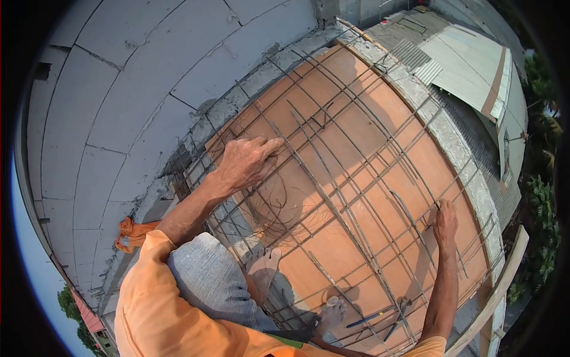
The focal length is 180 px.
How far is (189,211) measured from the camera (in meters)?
0.275

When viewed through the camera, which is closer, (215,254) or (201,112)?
(215,254)

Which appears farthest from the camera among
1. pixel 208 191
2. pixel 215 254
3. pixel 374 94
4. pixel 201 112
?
pixel 201 112

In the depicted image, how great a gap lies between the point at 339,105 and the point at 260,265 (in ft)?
1.773

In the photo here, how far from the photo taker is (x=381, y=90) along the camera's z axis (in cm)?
49.3

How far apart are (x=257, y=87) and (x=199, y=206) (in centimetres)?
50.7

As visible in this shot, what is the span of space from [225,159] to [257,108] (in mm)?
327

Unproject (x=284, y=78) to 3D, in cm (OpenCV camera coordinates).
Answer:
(-2.3, -35.5, 57.7)

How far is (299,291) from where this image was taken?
0.510m

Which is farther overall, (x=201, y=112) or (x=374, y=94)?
(x=201, y=112)

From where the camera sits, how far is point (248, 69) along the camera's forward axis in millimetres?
585

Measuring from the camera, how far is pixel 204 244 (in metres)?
0.217

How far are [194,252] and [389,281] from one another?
0.534m

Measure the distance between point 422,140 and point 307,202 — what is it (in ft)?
1.370

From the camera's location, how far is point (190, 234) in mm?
282

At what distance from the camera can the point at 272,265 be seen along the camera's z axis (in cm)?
50.8

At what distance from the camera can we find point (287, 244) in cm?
52.5

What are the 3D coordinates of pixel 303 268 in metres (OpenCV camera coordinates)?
(0.039, 0.274, 0.509)

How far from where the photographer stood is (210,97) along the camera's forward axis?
58.6cm

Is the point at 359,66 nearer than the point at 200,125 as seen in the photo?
Yes

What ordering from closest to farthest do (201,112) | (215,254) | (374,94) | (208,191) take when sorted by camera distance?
(215,254)
(208,191)
(374,94)
(201,112)

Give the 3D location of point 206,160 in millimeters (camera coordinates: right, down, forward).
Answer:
(-306, -68, 606)

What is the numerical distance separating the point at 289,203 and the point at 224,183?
0.904 ft
